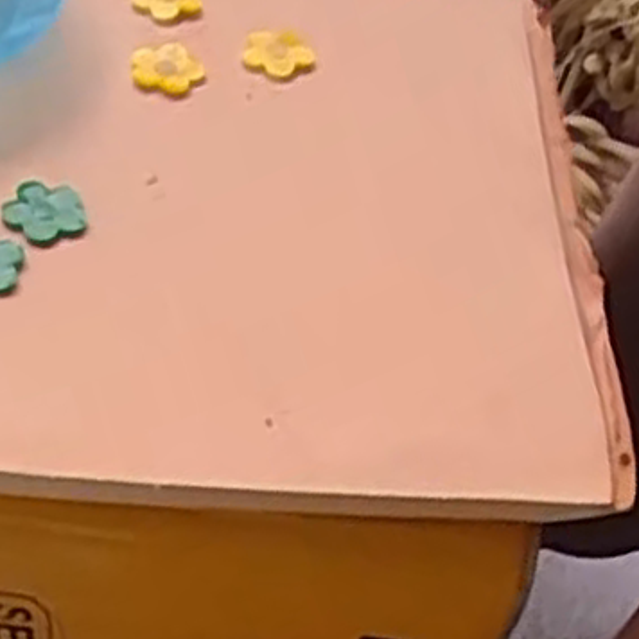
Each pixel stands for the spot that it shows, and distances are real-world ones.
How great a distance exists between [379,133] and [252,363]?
0.11 meters

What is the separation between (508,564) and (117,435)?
109mm

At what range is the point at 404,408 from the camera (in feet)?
1.04

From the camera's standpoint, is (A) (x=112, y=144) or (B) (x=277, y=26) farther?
(B) (x=277, y=26)

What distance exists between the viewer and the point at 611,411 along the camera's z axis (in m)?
0.32

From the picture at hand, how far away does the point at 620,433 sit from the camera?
0.31 m

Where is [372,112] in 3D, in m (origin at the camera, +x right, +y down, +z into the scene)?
(0.016, -0.066, 0.399)

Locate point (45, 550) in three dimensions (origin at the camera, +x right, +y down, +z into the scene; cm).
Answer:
(-7.2, 6.0, 30.8)

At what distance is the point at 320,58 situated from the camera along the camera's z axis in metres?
0.41

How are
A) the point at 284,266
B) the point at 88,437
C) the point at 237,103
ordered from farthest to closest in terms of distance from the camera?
the point at 237,103 → the point at 284,266 → the point at 88,437

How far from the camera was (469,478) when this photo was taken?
0.30 metres

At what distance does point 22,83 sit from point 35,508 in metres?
0.14

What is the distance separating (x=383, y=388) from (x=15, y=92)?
0.14 meters

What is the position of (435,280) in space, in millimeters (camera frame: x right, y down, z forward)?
(33, -11, 357)

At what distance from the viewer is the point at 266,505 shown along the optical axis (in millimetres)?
293

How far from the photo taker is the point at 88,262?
33.4cm

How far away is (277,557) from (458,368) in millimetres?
72

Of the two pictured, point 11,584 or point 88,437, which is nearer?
point 88,437

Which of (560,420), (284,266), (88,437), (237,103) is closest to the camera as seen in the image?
(88,437)

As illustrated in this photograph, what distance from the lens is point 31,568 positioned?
1.027ft

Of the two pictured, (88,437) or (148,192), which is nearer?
(88,437)

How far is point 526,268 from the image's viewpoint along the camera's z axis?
0.36 m

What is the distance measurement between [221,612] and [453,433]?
0.08 meters
